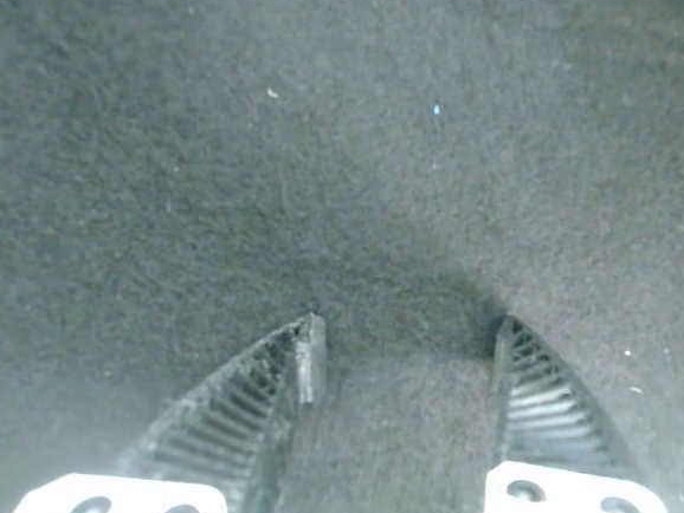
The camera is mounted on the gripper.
the depth at the spot at pixel [594, 124]? Reply in plain English. Looks like 14.1 cm.
How far would I have to move to get from the spot at pixel [436, 341] to the spot at pixel [33, 268] in a straight line? Reply in plain English. Around 10.7 cm, point to point.
how far is it the spot at pixel [592, 227] to the spot at pixel [18, 59]
Reply in plain English. About 15.7 cm, straight-line.
